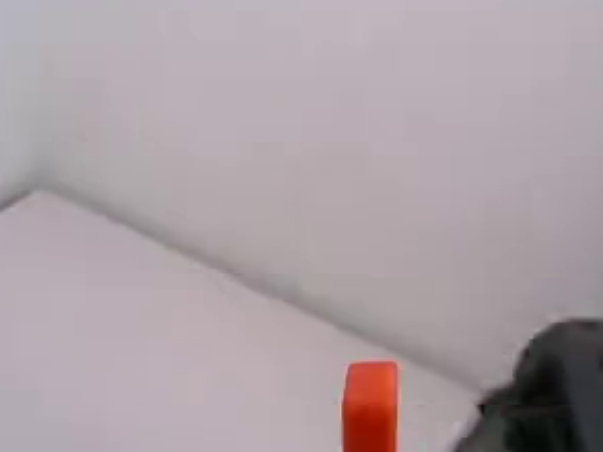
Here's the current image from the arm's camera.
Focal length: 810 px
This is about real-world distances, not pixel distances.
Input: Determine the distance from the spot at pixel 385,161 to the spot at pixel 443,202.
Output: 8.4 centimeters
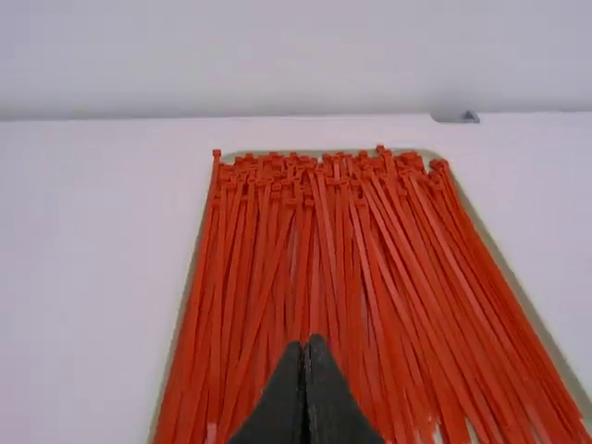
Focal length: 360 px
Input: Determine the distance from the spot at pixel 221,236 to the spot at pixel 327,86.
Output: 31.0 centimeters
